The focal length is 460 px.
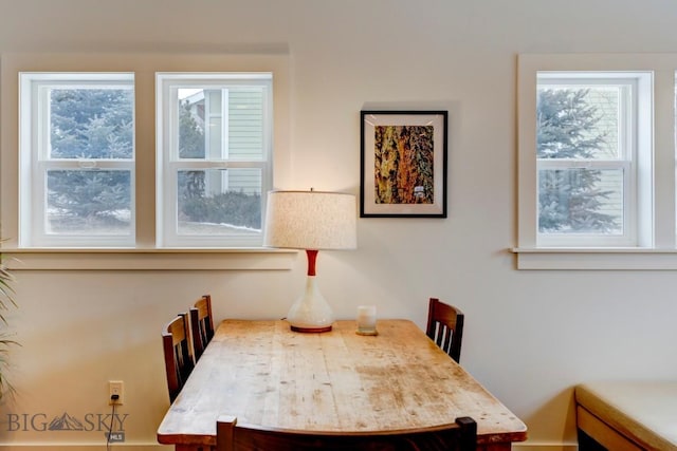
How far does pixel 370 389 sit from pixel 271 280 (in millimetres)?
1023

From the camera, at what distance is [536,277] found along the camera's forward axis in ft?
7.33

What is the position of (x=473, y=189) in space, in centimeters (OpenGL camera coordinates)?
(66, 18, -223)

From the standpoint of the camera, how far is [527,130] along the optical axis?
2209 millimetres

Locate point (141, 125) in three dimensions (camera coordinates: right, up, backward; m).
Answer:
(-0.94, 0.48, -2.18)

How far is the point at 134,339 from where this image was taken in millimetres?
2195

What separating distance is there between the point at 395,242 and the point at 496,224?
1.65 feet

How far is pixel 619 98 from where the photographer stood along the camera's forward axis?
7.66ft

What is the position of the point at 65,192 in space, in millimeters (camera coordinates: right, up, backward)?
(-1371, 164, -2297)

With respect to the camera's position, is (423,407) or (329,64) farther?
(329,64)

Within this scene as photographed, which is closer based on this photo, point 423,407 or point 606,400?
point 423,407

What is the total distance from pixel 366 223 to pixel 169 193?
39.3 inches

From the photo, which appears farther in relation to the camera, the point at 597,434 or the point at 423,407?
the point at 597,434

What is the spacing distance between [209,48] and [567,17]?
1741 mm

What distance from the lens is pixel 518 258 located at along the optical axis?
2217 millimetres

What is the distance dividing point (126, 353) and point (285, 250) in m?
0.91

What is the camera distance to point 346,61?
221cm

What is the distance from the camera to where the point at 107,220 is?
7.55 ft

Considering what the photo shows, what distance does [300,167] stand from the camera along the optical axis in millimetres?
2213

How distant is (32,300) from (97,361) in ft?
1.39

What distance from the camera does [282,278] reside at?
2.21m
